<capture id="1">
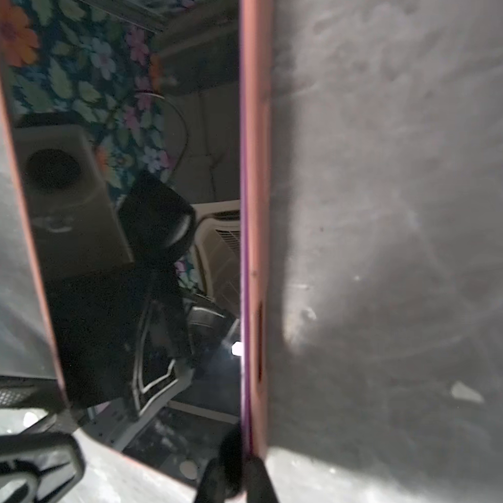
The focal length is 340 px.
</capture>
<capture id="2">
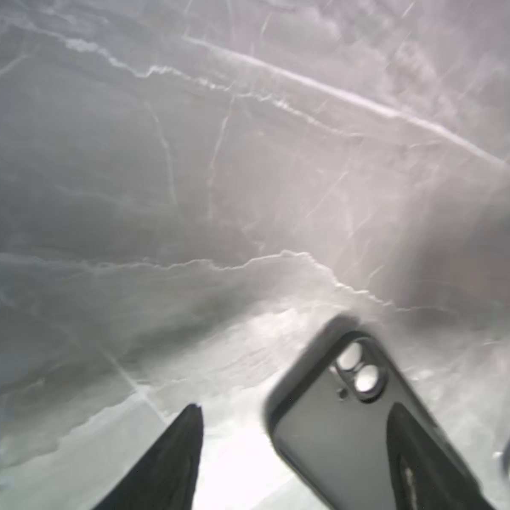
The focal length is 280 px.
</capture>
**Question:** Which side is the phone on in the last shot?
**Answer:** right

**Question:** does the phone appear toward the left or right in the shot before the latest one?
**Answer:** left

